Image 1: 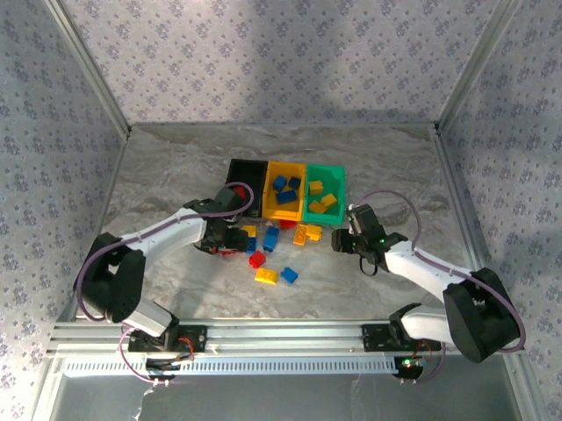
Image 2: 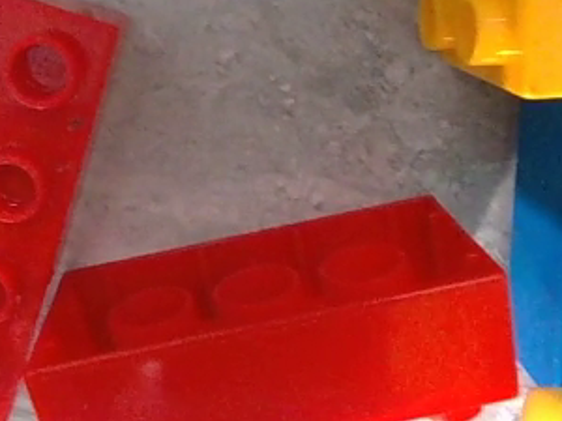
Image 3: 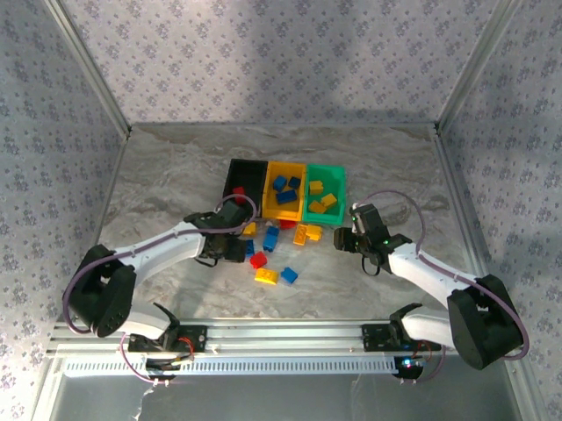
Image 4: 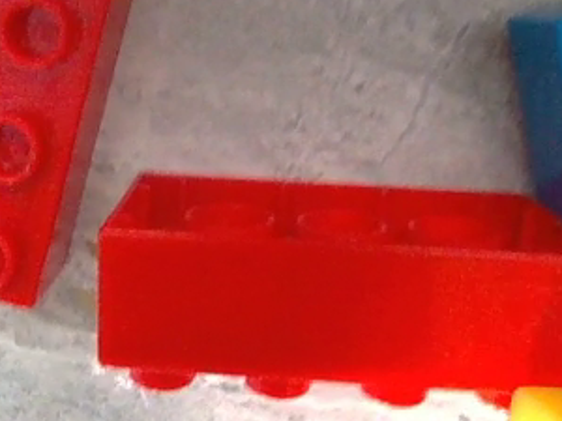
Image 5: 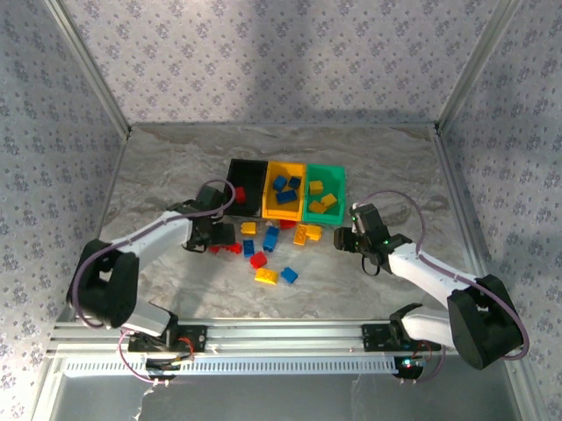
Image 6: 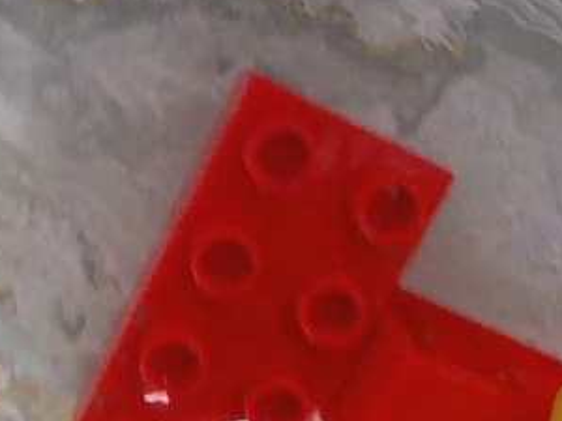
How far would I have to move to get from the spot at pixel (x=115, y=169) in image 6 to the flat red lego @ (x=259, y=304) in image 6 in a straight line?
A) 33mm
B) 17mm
A
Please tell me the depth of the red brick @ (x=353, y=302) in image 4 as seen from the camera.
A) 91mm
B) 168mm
A
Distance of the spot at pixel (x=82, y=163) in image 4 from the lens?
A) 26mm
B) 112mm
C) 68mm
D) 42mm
B
